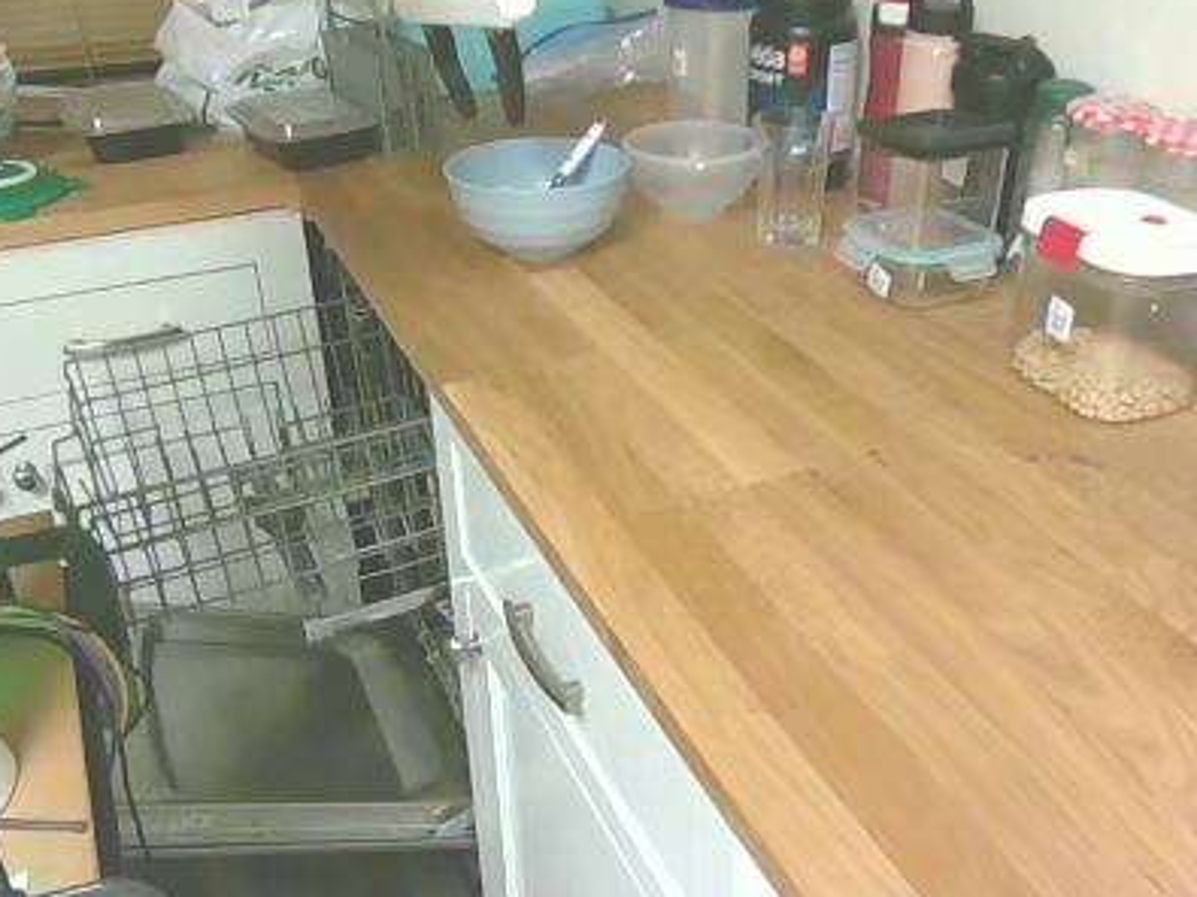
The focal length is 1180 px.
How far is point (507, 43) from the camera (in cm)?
110.2
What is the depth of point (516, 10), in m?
1.053
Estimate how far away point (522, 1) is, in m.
1.055
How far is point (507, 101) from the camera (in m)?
1.132
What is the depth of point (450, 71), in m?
1.183
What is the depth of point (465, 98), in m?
1.201
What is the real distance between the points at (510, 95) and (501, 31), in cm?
6.3
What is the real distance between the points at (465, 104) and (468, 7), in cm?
12.9
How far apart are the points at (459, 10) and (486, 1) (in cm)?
5.1
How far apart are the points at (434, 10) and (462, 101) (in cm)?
9.7
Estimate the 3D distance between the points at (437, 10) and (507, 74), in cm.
9.6
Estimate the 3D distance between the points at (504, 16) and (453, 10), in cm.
8.3
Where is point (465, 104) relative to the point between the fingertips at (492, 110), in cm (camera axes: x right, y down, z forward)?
-3.1, -1.2, 2.2
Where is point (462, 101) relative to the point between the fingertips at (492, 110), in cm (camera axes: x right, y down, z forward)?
-3.4, -1.4, 1.9
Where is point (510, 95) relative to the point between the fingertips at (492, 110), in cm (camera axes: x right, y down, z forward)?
2.5, -0.1, -5.1
